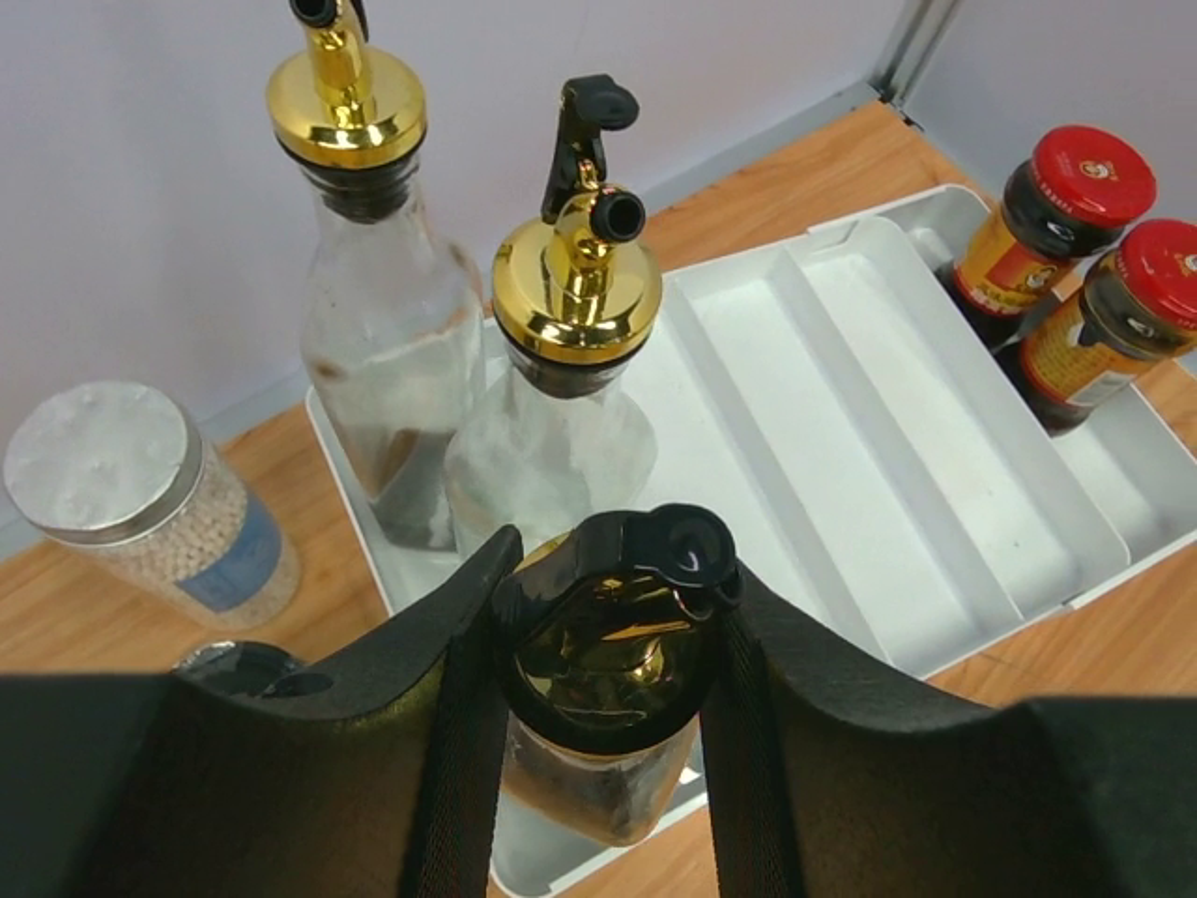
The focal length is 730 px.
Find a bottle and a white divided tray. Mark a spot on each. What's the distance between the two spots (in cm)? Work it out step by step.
Bottle: at (393, 328), depth ≈ 21.6 cm
White divided tray: at (816, 388), depth ≈ 46.1 cm
Difference in the image plane ≈ 19.4 cm
Depth difference = 46.1 - 21.6 = 24.5 cm
Total distance = sqrt(difference in the image plane^2 + depth difference^2) = sqrt(19.4^2 + 24.5^2) = 31.3 cm
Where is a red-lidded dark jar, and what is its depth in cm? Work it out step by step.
Pixel: (1070, 201)
Edges: (1005, 193), (1075, 263)
Size in the image = sqrt((1075 - 1005)^2 + (263 - 193)^2) = 99 px
Physical size ≈ 5.5 cm
Distance from the camera = focal length * physical size / size in the image = 730 * 5.5 / 99 = 40.6 cm
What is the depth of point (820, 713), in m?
0.061
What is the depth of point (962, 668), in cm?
40.1
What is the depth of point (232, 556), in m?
0.295
